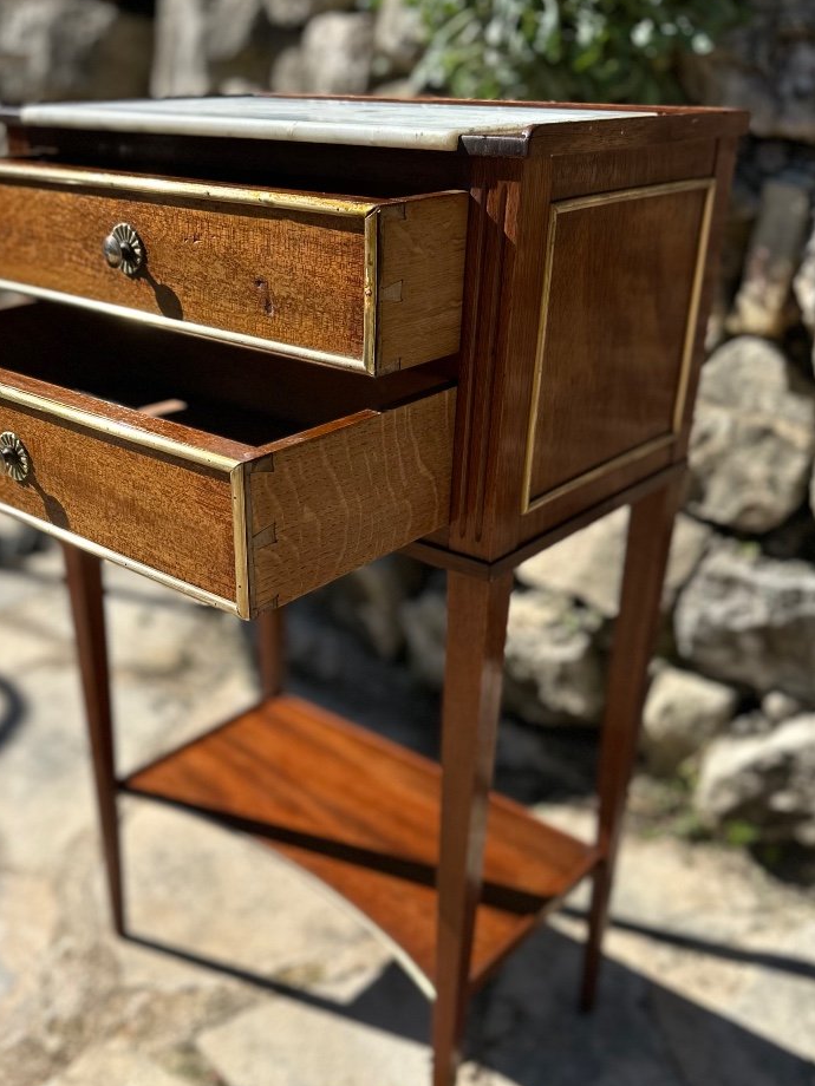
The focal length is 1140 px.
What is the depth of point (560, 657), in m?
2.461
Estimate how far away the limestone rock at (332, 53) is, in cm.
263.7
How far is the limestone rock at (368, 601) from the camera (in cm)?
286.7
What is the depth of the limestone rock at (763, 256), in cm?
202.9
